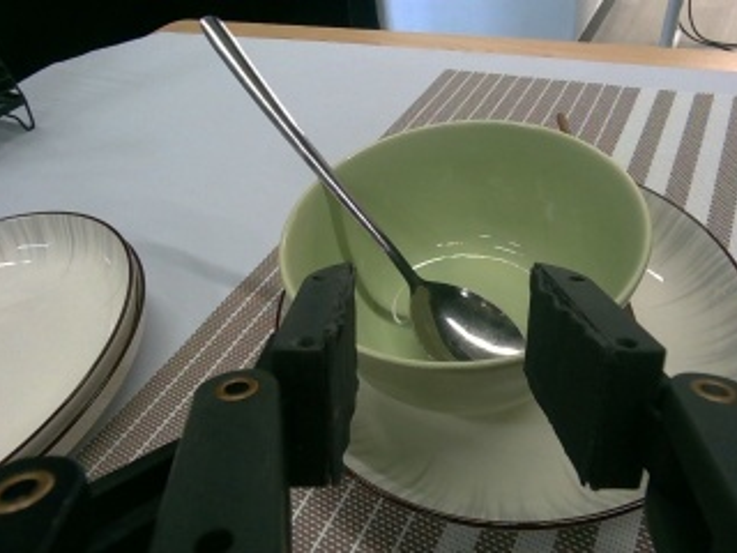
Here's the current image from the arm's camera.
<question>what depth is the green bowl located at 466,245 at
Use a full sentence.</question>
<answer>The distance from the camera to the green bowl located at 466,245 is 22.6 cm.</answer>
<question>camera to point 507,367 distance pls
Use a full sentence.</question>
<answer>Point 507,367 sits 12.6 cm from the camera.</answer>
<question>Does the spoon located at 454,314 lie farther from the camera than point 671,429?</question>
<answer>Yes.</answer>
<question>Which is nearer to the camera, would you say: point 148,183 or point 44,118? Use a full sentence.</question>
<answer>In the comparison between point 148,183 and point 44,118, the closer to the camera is point 148,183.</answer>
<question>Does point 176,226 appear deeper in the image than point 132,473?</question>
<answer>Yes.</answer>
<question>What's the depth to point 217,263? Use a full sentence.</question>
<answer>The distance between the lens and point 217,263 is 29.2 cm.</answer>
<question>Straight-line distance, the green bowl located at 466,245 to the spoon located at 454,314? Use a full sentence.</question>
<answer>The green bowl located at 466,245 and the spoon located at 454,314 sit about 5.8 cm from each other.</answer>
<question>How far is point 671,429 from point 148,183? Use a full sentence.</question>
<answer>A string stretched from point 671,429 to point 148,183 would measure 37.4 cm.</answer>
